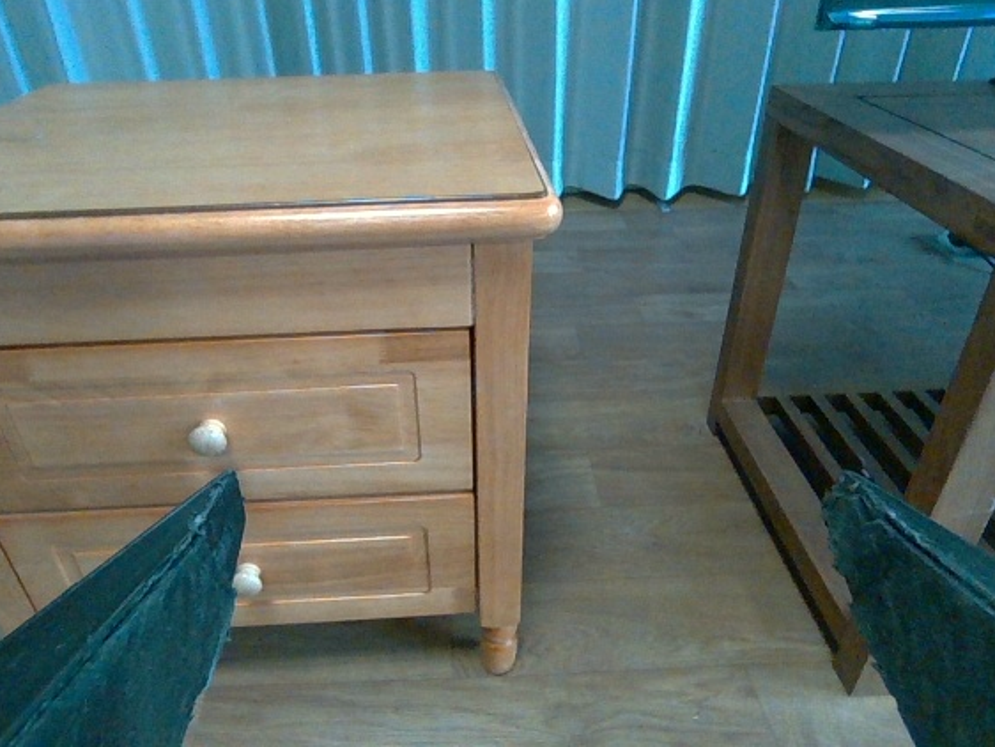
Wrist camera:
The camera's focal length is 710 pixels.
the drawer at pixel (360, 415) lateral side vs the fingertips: left
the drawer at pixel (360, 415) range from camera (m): 0.500
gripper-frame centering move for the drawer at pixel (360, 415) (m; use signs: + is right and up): [-0.084, -0.232]
